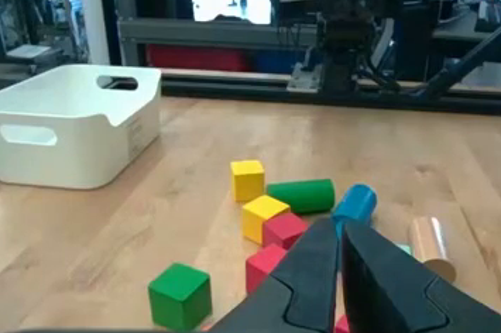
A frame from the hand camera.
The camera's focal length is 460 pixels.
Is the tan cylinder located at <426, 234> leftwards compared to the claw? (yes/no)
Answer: No
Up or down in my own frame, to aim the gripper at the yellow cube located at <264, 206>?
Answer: It's down in the gripper's frame.
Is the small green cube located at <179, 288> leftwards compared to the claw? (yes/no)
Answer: Yes
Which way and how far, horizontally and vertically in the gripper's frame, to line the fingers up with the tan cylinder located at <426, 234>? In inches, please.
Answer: You'd move 3.7 inches right and 4.7 inches down.
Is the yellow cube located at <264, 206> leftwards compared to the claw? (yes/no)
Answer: Yes
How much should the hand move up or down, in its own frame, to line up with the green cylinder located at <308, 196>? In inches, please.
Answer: Move the gripper 4.5 inches down.
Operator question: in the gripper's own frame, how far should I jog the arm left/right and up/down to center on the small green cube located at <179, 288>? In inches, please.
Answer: Move 3.3 inches left and 4.6 inches down.
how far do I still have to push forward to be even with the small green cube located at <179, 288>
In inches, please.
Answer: About 6.0 inches, forward only.
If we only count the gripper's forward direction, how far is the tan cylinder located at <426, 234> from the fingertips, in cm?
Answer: Around 22.5 centimetres to go.
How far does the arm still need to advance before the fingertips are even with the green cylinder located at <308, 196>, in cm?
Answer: 29.2 centimetres forward.
